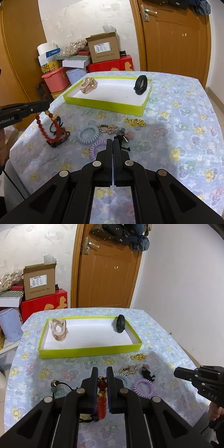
I need to know which of pixel (94, 340) and the lime-green tray at (89, 351) is farther from the camera.
pixel (94, 340)
how much farther is pixel (181, 282) compared to pixel (13, 366)
Answer in centimetres.
76.4cm
how far the green bead at (55, 387) from the lime-green tray at (89, 351)
Answer in centimetres.
11.7cm
Compute the depth of the green bead at (55, 387) in camera coordinates. Answer in centimetres.
16.6cm
